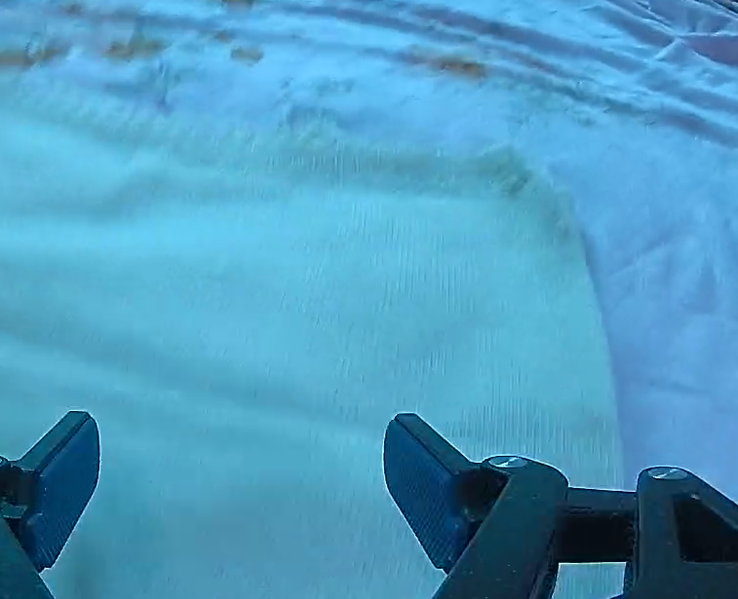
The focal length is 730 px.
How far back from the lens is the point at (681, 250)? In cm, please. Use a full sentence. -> The camera is separated from the point at (681, 250) by 31.1 centimetres.
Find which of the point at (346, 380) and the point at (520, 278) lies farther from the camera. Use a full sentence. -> Of the point at (346, 380) and the point at (520, 278), the one farther from the camera is the point at (520, 278).
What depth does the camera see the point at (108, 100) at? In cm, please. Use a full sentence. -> By my estimate, the point at (108, 100) is 33.9 centimetres from the camera.
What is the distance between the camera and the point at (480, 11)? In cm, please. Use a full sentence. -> The z-distance from the camera to the point at (480, 11) is 56.1 centimetres.
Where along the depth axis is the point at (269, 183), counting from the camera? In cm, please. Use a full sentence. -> The camera sees the point at (269, 183) at a depth of 30.1 centimetres.
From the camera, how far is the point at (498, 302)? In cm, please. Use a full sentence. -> The point at (498, 302) has a depth from the camera of 26.1 centimetres.
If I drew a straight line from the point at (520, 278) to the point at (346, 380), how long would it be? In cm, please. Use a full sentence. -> The segment joining the point at (520, 278) and the point at (346, 380) has a length of 8.8 centimetres.
